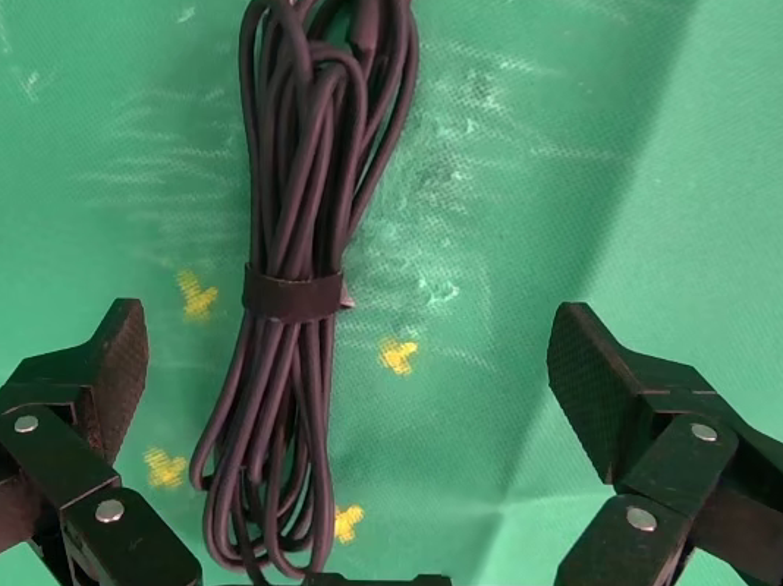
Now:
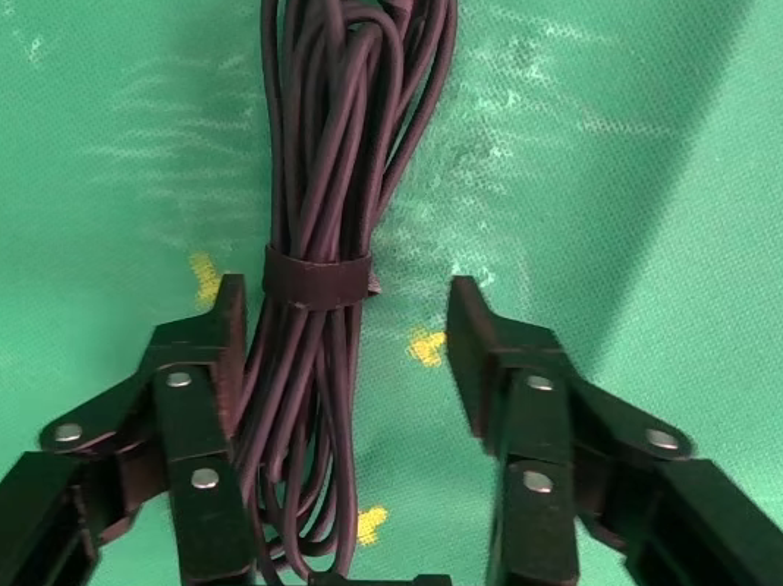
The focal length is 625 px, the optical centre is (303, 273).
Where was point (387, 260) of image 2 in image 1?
[359, 275]
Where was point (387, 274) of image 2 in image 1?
[359, 289]
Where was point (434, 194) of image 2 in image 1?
[401, 214]
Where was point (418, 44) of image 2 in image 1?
[383, 78]
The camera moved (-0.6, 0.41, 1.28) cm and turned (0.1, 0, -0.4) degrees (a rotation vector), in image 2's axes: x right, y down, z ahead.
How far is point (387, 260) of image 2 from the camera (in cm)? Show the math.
Match in image 1: (359, 275)
Lens distortion: small
Corrected for the turn = (359, 275) rotated by (-0.1, 0, 0.4) degrees = (359, 276)
Parallax in x = 359 − 387 = -28 px
Pixels from centre = 359 − 303 = 56 px
Depth = (focal length × move right − pixels from centre × move ahead) ÷ parallax = (625 × (-0.6) − 56 × 1.28) ÷ (-28) = (-375 − 71.68) ÷ (-28) = -446.68 ÷ (-28) = 16.0 cm
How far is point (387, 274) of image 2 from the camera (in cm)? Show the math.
Match in image 1: (359, 289)
Lens distortion: small
Corrected for the turn = (359, 289) rotated by (-0.1, 0, 0.4) degrees = (359, 290)
Parallax in x = 359 − 387 = -28 px
Pixels from centre = 359 − 303 = 56 px
Depth = (focal length × move right − pixels from centre × move ahead) ÷ parallax = (625 × (-0.6) − 56 × 1.28) ÷ (-28) = (-375 − 71.68) ÷ (-28) = -446.68 ÷ (-28) = 16.0 cm
